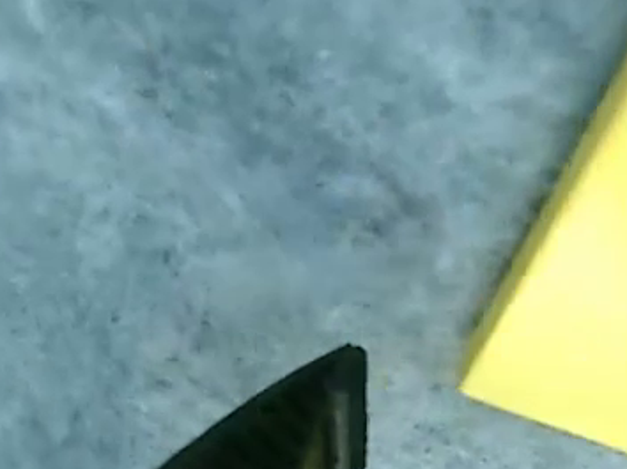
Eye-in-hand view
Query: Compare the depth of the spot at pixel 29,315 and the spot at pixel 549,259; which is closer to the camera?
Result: spot at pixel 549,259
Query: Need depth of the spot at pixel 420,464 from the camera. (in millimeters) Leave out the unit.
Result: 149
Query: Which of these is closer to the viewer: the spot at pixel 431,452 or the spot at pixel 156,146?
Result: spot at pixel 156,146
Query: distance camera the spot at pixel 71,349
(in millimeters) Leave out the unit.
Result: 160
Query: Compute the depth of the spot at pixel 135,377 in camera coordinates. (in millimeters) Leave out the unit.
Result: 160
